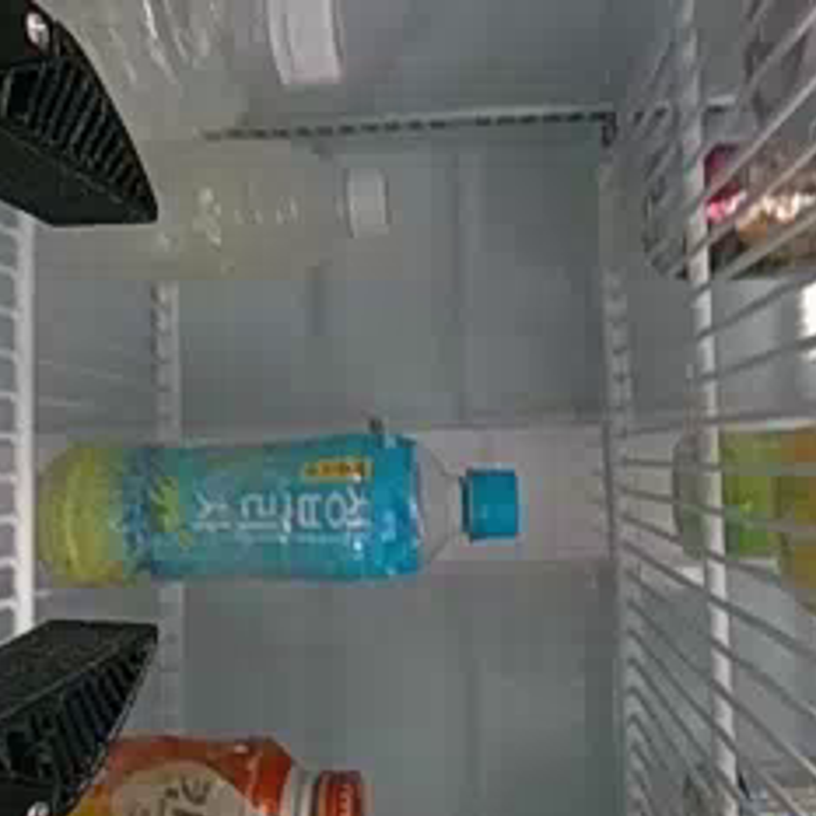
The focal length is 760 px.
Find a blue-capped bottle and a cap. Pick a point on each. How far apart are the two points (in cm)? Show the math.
Blue-capped bottle: pixel (327, 509), depth ~ 30.9 cm
Cap: pixel (492, 485), depth ~ 32.6 cm
Difference in the image plane ~ 6.9 cm
Depth difference = 32.6 - 30.9 = 1.7 cm
Total distance = sqrt(difference in the image plane**2 + depth difference**2) = sqrt(6.9**2 + 1.7**2) = 7.1 cm
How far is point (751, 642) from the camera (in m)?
0.48
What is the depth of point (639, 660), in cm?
44.7
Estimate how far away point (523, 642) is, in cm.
48.8
